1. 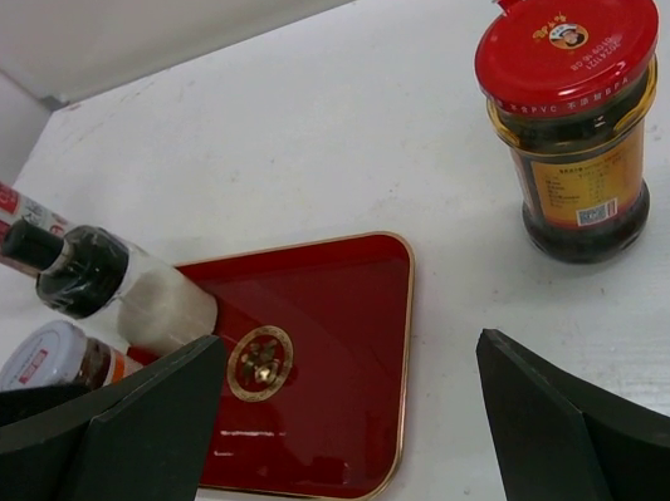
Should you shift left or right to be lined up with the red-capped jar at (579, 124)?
right

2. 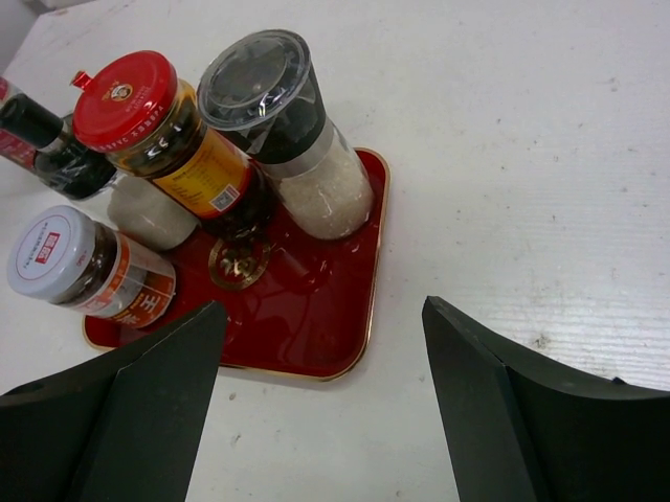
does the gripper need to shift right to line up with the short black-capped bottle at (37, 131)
no

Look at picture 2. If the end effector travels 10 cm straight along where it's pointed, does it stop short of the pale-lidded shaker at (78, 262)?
no

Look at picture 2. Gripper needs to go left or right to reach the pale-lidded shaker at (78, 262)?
left

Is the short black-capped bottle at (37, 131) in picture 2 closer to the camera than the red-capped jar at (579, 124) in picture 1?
no

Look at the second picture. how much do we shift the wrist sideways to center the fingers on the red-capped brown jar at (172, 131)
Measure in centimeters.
left by 8.5

